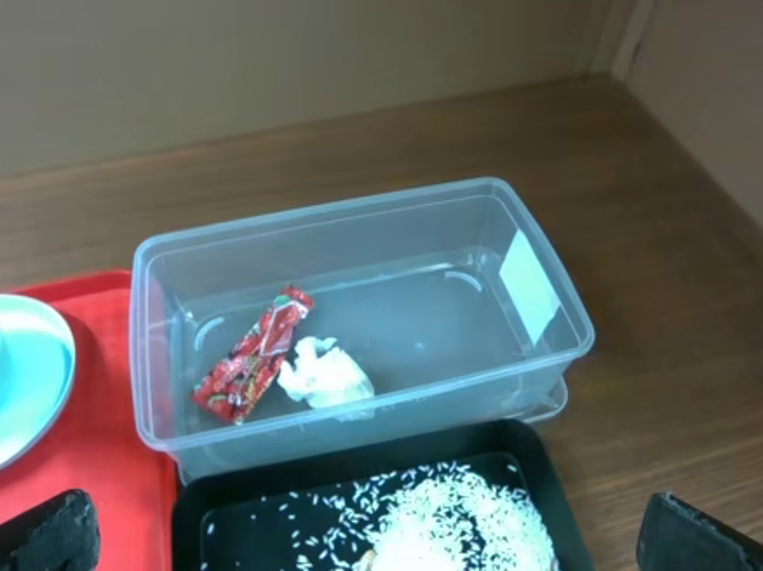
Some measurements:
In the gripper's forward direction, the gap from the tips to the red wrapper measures 32.5 cm.
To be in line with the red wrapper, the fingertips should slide 10.7 cm left.
